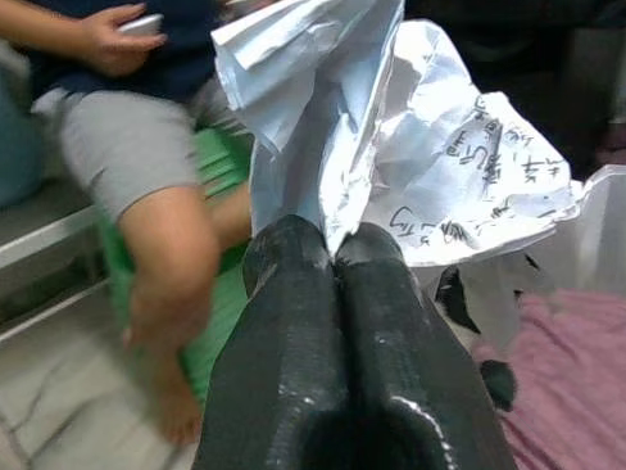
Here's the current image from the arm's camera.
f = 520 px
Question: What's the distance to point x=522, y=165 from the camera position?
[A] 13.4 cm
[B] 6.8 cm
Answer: [A] 13.4 cm

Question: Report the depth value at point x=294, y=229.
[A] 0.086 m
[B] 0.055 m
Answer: [A] 0.086 m

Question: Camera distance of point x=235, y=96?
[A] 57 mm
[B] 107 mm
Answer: [B] 107 mm

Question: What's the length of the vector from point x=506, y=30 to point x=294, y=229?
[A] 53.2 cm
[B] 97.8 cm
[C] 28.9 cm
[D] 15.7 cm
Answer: [B] 97.8 cm

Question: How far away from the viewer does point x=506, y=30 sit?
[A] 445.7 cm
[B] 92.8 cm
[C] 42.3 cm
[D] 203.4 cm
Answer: [B] 92.8 cm

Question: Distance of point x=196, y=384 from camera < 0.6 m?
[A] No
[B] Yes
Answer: [A] No

